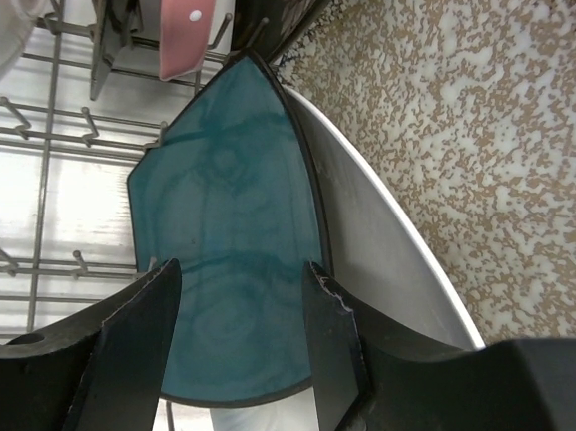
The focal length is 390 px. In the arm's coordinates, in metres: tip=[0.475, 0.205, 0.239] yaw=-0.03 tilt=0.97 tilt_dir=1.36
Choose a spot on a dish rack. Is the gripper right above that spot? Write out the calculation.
Dish rack: pixel (51, 259)
Where the gripper would land: (214, 262)
Error right in the image ~ -0.116 m
Error up in the image ~ -0.002 m
Image right, in the arm's axes = (cos(yaw), sin(yaw)) = (cos(-0.03), sin(-0.03)) = (1.000, -0.030)
Image up, in the arm's axes = (-sin(yaw), cos(yaw)) = (0.030, 1.000)
Move = error right * image right + error up * image up = -0.116 * (1.000, -0.030) + (-0.002) * (0.030, 1.000) = (-0.116, 0.001) m
Target = tip + move = (0.475, 0.205) + (-0.116, 0.001) = (0.359, 0.206) m
Distance to move = sqrt((-0.116)**2 + 0.001**2) = 0.116 m
Lined up (within 0.02 m)? 0.116 >= 0.02, so no
